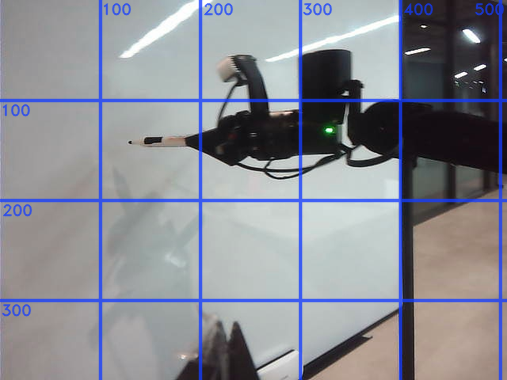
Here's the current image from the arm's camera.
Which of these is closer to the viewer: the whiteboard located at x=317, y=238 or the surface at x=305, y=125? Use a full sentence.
When the whiteboard located at x=317, y=238 and the surface at x=305, y=125 are compared by distance to the camera, the closer is the surface at x=305, y=125.
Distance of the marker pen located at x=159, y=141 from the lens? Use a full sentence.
In camera coordinates, the marker pen located at x=159, y=141 has a depth of 49.7 cm.
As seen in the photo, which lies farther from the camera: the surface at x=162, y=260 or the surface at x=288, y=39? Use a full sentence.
Of the surface at x=162, y=260 and the surface at x=288, y=39, the one farther from the camera is the surface at x=288, y=39.
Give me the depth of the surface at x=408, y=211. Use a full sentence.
In camera coordinates, the surface at x=408, y=211 has a depth of 101.8 cm.
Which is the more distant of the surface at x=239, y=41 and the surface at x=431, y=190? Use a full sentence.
Between the surface at x=239, y=41 and the surface at x=431, y=190, the one lying at greater depth is the surface at x=431, y=190.
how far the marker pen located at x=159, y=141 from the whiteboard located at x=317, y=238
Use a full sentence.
Taking depth into account, the marker pen located at x=159, y=141 and the whiteboard located at x=317, y=238 are 46.1 cm apart.
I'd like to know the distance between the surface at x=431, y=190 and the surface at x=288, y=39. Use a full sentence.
In the real scene, the surface at x=431, y=190 and the surface at x=288, y=39 are separated by 399.1 cm, point to point.
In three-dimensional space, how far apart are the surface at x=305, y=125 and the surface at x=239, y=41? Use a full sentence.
As the crow flies, the surface at x=305, y=125 to the surface at x=239, y=41 is 32.4 cm.
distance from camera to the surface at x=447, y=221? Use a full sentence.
The camera sees the surface at x=447, y=221 at a depth of 412.3 cm.
